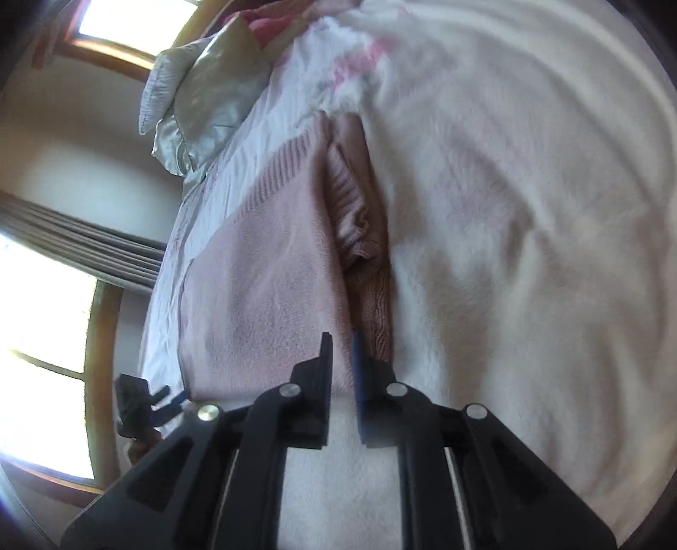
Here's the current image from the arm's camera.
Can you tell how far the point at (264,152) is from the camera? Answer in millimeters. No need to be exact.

Close to 376mm.

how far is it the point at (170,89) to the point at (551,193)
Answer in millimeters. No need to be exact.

Roughly 1137mm in a straight line.

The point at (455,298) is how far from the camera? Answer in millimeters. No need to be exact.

Roughly 126mm.

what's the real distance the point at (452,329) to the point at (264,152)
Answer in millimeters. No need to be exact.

~388mm

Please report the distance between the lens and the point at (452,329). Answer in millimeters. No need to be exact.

About 122mm from the camera.

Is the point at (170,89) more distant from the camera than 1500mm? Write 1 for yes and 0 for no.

0

